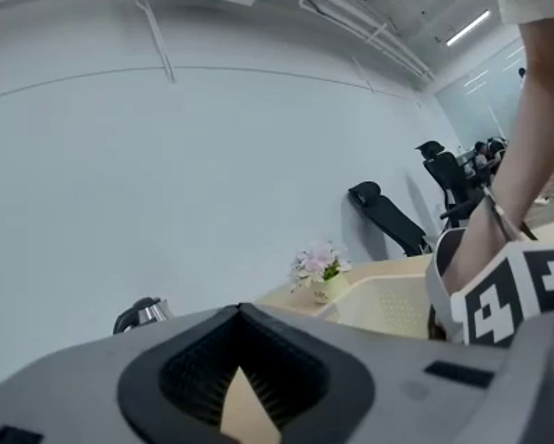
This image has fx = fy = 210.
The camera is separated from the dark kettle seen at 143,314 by 17.4 in.
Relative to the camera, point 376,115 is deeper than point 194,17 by 39.1 in.
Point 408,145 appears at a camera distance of 92.8 in.
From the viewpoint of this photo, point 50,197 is 19.7 in away.
